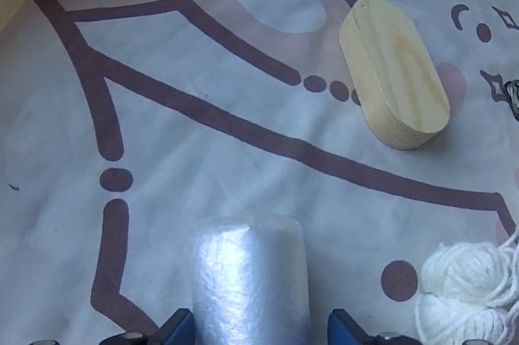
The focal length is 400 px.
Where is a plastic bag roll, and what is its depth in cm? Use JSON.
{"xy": [249, 263], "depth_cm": 14.0}
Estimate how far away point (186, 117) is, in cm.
18.8
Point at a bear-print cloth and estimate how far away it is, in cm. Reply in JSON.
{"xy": [171, 82], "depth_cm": 19.1}
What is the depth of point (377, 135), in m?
0.206
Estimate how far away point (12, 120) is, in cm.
17.3
